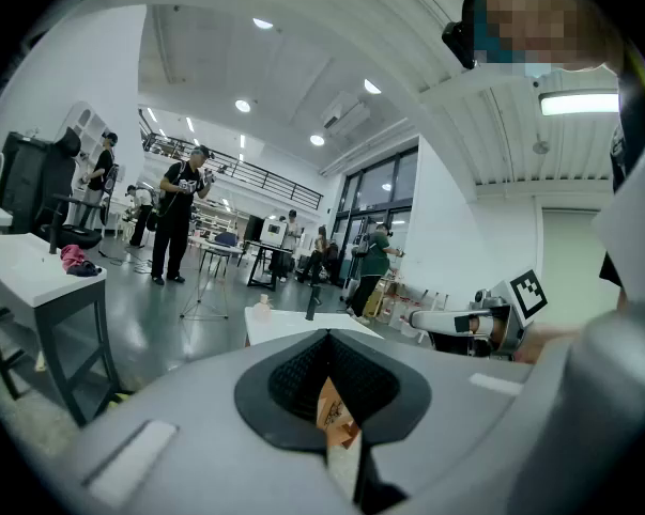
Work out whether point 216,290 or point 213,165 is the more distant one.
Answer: point 213,165
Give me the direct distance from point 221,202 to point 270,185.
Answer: ~2.04 meters
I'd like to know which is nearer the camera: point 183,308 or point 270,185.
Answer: point 183,308
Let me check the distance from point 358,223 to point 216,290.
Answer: ~4.11 meters
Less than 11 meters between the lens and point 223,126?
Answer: yep
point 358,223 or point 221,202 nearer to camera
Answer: point 358,223
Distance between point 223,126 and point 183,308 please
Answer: ~6.86 meters
